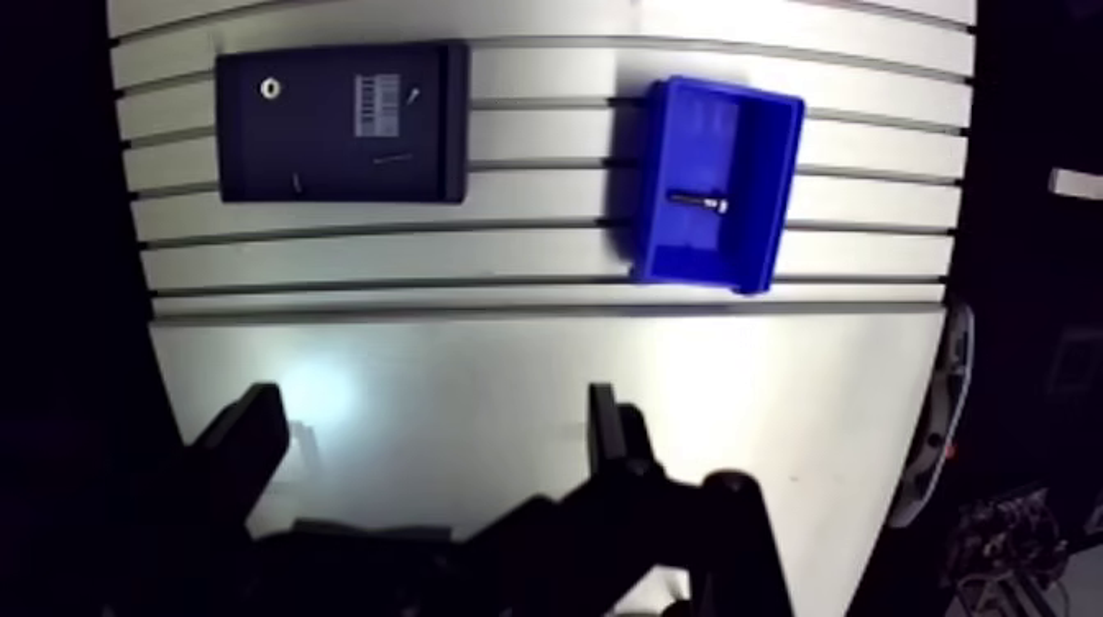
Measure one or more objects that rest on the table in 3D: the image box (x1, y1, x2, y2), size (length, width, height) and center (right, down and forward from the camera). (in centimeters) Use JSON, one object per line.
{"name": "blue plastic bin", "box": [634, 77, 804, 294], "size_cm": [16.1, 11.1, 7.4], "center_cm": [12.1, -9.4, 46.8]}

